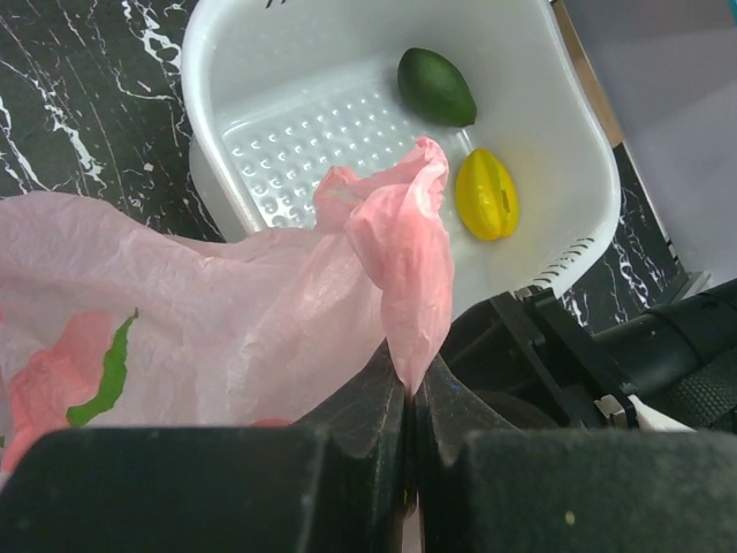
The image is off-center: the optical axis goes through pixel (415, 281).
What are the coordinates, in centimetres, of the avocado in a camera-centered frame with axes x right, y up, z forward? Answer: (2.1, 19.1, 48.8)
